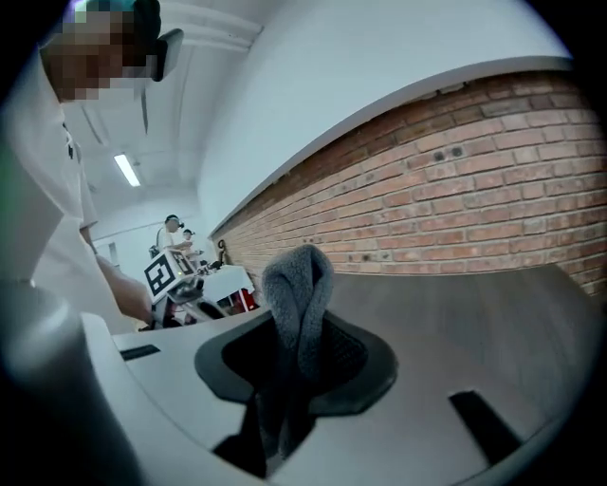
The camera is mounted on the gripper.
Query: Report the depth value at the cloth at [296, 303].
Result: 9 centimeters
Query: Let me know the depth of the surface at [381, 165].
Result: 53 centimeters
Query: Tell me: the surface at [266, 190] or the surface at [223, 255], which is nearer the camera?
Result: the surface at [266, 190]
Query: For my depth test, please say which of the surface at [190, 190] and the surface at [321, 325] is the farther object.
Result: the surface at [190, 190]
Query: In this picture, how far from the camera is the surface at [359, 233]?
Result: 68 centimeters
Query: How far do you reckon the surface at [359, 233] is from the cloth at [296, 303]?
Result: 66 centimeters
